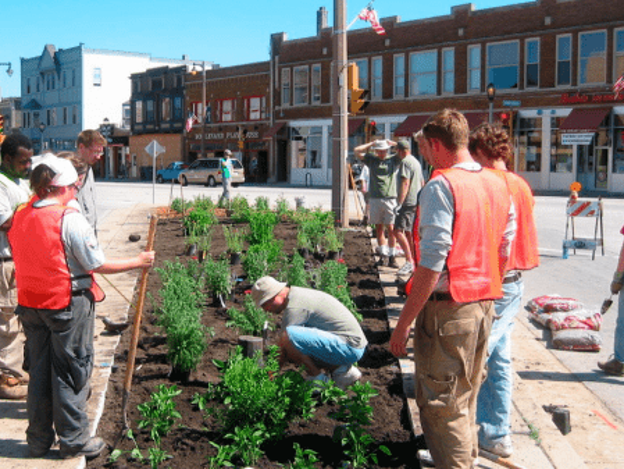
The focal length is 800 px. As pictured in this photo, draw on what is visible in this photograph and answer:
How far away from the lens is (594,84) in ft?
132

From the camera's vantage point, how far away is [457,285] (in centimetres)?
399

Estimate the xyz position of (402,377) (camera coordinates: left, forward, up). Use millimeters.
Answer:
(-689, 6180, -1094)

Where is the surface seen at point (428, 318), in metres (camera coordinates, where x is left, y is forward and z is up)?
(-0.59, 4.07, -0.42)

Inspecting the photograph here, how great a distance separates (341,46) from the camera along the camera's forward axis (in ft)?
54.9

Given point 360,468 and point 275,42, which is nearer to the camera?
point 360,468

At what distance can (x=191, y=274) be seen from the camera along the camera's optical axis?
9.57 metres

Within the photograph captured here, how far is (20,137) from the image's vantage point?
19.9ft

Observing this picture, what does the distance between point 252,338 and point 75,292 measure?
5.81 feet

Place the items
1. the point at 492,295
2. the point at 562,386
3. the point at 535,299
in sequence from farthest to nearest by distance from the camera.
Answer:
1. the point at 535,299
2. the point at 562,386
3. the point at 492,295

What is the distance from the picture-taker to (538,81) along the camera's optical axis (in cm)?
4229

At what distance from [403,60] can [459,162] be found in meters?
45.7

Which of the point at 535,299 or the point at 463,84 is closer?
the point at 535,299

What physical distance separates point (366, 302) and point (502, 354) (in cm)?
409

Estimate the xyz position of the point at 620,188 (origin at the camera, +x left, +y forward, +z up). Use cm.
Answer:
(-1469, 3906, 219)

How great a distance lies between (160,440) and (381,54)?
46.7 metres

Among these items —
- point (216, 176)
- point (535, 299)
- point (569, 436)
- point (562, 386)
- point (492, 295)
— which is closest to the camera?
point (492, 295)

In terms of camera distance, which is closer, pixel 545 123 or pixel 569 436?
pixel 569 436

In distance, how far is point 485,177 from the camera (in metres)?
4.19

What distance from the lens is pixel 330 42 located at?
52897mm

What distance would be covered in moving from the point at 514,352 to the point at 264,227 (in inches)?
207

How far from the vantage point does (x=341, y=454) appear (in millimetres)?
4787

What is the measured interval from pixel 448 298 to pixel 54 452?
253cm
